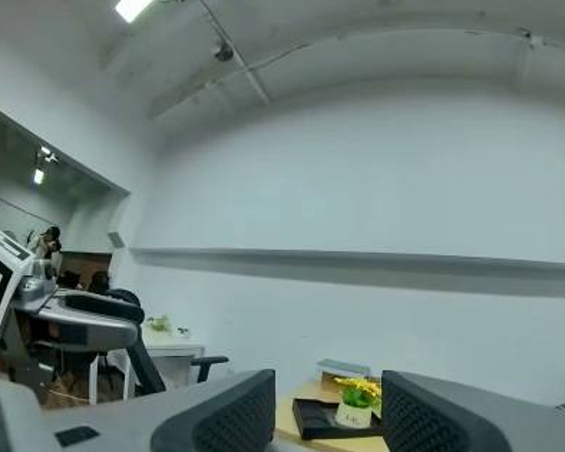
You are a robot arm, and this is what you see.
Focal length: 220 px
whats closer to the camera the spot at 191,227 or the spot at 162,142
the spot at 191,227

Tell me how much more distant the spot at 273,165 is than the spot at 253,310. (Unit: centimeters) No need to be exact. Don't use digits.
twenty-nine centimetres

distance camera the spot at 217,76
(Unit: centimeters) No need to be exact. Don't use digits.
two hundred four centimetres

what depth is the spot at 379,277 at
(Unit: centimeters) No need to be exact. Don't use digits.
one hundred twelve centimetres

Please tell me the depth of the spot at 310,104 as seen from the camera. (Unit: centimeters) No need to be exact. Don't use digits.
one hundred eighty-nine centimetres

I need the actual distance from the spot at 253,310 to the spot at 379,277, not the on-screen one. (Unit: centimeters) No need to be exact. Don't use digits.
eighty-seven centimetres

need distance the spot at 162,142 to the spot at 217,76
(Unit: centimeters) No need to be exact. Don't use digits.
one hundred thirty-seven centimetres

